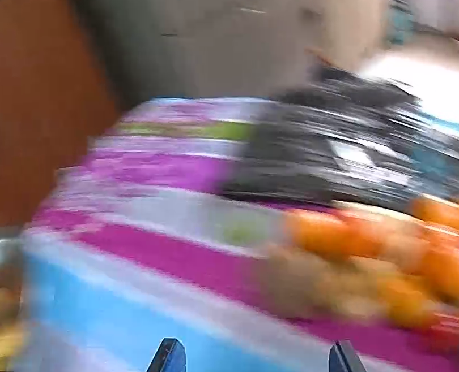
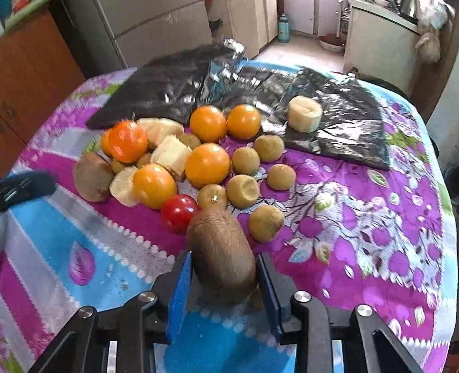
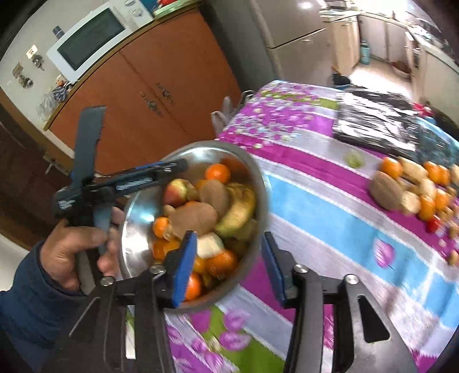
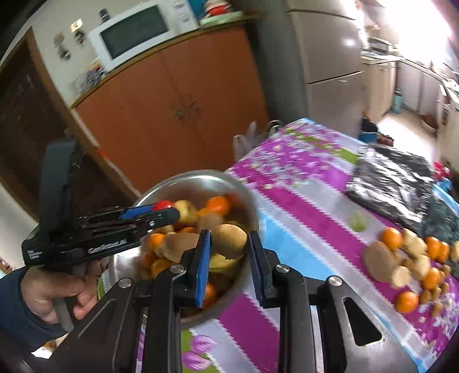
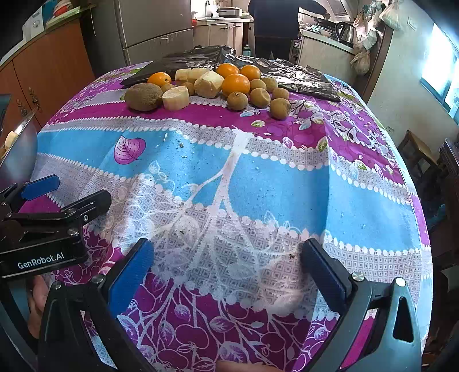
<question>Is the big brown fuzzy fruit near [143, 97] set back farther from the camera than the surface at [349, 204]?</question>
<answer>Yes</answer>
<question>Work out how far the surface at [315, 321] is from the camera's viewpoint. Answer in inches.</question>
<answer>3.1in</answer>
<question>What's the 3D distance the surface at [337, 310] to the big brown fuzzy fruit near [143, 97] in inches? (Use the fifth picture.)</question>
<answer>10.5in</answer>
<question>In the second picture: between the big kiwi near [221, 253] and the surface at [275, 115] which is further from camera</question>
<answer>The surface at [275, 115]</answer>
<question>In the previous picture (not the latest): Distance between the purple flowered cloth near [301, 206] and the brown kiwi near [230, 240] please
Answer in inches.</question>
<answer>9.4in</answer>
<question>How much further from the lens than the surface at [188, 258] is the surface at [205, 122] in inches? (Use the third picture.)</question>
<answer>30.1in</answer>
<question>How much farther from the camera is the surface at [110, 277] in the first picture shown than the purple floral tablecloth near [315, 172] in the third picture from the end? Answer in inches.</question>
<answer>1.8in</answer>
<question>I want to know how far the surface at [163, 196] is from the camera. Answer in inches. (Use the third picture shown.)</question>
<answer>12.8in</answer>
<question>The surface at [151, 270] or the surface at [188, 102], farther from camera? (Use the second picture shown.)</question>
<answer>The surface at [188, 102]</answer>
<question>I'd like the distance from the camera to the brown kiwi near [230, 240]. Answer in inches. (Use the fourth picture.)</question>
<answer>4.5in</answer>
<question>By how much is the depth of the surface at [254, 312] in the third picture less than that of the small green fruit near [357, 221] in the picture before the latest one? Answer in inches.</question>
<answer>1.6in</answer>
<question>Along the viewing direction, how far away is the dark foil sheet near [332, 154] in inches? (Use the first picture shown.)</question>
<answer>14.1in</answer>
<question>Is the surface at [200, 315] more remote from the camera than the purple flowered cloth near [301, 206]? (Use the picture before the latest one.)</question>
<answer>No</answer>
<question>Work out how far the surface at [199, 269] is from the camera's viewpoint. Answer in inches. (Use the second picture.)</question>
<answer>4.4in</answer>
